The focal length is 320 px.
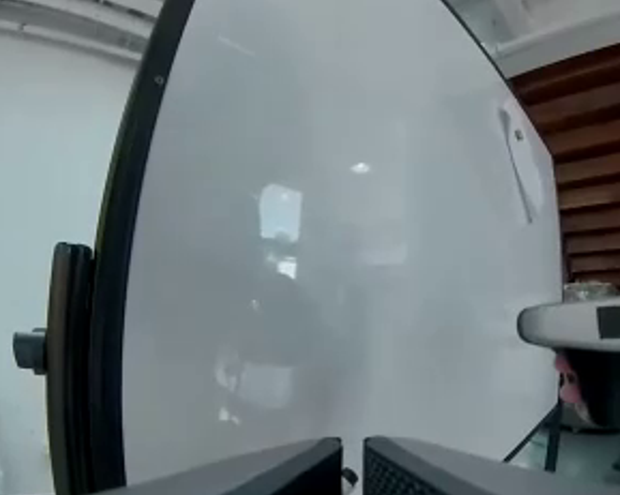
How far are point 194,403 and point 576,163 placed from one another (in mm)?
3039

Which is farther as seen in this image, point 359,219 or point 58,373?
point 359,219

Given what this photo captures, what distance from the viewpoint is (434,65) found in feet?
1.505

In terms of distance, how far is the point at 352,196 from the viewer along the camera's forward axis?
0.313m

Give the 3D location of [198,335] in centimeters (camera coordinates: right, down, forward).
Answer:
(-7.4, 5.7, 20.6)

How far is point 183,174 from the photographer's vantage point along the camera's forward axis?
209 mm

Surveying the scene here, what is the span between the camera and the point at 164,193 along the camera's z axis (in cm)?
20.0

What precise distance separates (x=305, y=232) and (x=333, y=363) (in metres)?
0.120

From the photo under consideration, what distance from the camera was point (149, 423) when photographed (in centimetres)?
17.5

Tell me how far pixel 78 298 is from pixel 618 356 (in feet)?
1.097

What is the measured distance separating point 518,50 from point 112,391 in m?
2.353

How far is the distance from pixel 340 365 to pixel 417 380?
13.7 cm

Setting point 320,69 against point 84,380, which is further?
point 320,69

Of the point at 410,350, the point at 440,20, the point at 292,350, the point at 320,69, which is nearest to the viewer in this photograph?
the point at 292,350

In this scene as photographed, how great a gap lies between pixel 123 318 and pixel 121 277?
0.024 metres

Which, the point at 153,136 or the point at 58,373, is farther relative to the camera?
the point at 153,136

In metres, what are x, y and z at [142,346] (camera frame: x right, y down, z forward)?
(-0.102, 0.058, 0.181)

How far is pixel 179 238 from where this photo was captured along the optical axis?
0.204 m

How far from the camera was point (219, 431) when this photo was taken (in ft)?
0.669

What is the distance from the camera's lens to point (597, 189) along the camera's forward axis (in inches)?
82.62

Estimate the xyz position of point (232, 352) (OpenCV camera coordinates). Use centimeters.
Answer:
(-5.5, 7.3, 21.9)

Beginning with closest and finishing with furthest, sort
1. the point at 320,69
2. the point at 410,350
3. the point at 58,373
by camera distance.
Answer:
the point at 58,373, the point at 320,69, the point at 410,350

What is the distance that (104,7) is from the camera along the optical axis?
4.748 ft
